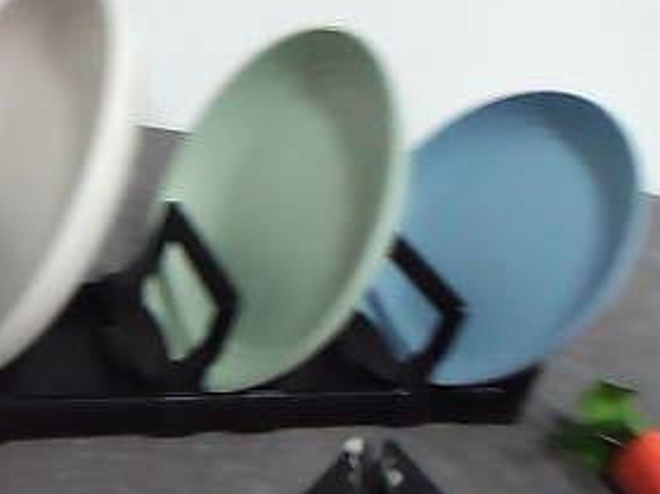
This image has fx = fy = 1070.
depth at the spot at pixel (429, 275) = 61.9 cm
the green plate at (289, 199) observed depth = 58.4 cm
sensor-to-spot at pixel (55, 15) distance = 52.3 cm
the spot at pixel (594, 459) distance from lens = 63.4 cm
